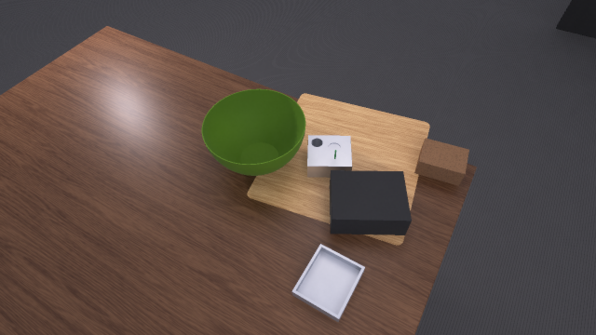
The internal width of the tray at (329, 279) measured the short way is 10 cm.
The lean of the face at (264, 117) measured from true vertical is 34°.
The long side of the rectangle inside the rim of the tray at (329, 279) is 11 cm.
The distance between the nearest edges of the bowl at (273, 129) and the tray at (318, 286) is 20 cm.
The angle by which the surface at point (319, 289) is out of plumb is 90°.
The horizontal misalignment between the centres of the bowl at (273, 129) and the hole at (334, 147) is 20 cm.
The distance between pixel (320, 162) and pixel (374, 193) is 16 cm.
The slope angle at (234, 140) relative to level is 48°.
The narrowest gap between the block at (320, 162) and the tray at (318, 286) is 20 cm.
